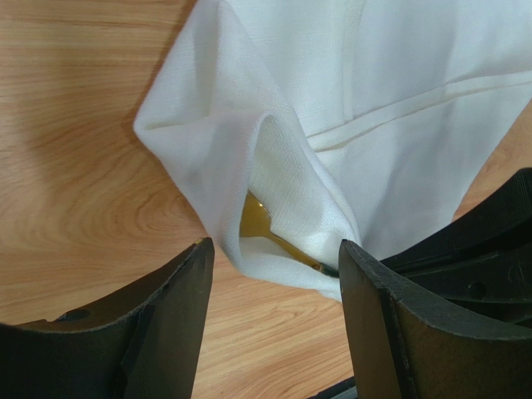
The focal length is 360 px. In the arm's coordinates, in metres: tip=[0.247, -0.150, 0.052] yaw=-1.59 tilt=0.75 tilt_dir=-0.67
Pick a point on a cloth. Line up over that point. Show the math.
Cloth: at (335, 106)
Where the gripper would land: (240, 222)
Error right in the image: about 0.062 m
Error up in the image: about 0.055 m
Image right, in the arm's axes = (cos(yaw), sin(yaw)) = (cos(-1.59), sin(-1.59)) = (-0.019, -1.000)
Image up, in the arm's axes = (-sin(yaw), cos(yaw)) = (1.000, -0.019)
Move = error right * image right + error up * image up = 0.062 * (-0.019, -1.000) + 0.055 * (1.000, -0.019) = (0.054, -0.063) m
New position = tip + move = (0.247, -0.150) + (0.054, -0.063) = (0.301, -0.213) m
Distance to move = sqrt(0.054^2 + (-0.063)^2) = 0.083 m
Already lined up (within 0.02 m)? 0.083 >= 0.02, so no
